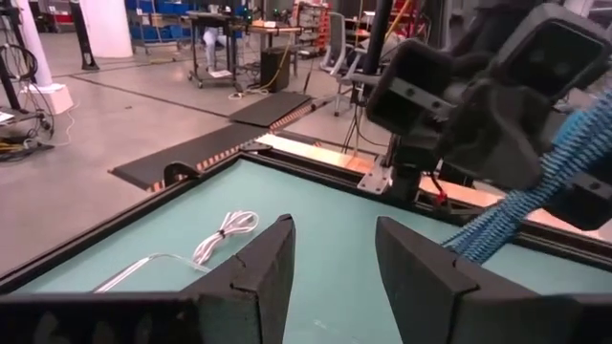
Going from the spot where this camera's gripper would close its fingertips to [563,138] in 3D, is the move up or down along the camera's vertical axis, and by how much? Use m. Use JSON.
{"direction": "up", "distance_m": 0.037}

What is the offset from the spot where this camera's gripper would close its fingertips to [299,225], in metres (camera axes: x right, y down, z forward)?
(-0.025, 0.065, 0.412)

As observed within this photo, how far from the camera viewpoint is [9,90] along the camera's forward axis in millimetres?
2742

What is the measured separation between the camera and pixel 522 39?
201 millimetres

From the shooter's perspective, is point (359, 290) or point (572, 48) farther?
point (359, 290)

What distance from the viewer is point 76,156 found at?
2444 mm

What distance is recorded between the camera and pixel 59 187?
2.052 m

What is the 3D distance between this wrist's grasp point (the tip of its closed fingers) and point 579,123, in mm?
132

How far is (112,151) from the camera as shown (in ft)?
8.371

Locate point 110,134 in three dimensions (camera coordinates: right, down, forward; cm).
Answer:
(-183.6, -37.8, 284.1)

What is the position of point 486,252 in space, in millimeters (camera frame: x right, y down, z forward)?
(98, 43, 169)

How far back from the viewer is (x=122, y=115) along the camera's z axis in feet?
10.703

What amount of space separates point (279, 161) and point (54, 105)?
132.51 inches

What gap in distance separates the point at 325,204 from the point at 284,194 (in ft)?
0.270

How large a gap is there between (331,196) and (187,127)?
111.20 inches

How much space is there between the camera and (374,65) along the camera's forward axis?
93.3 cm

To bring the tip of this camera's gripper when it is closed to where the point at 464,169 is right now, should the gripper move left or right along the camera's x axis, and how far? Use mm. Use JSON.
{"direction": "right", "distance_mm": 88}

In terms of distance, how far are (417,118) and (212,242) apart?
339 millimetres

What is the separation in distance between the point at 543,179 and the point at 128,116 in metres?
3.748

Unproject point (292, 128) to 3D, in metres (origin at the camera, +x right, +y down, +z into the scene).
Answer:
(-0.164, -0.457, 3.046)

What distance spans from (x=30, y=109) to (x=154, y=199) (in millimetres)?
3323

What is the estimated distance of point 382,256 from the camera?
0.321ft

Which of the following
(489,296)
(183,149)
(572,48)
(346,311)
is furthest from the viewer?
(183,149)

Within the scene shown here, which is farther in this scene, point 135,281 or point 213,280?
point 135,281

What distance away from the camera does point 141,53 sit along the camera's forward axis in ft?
17.619

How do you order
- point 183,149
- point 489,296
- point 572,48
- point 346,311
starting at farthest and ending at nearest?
point 183,149 > point 346,311 > point 572,48 > point 489,296

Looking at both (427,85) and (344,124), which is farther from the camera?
(344,124)
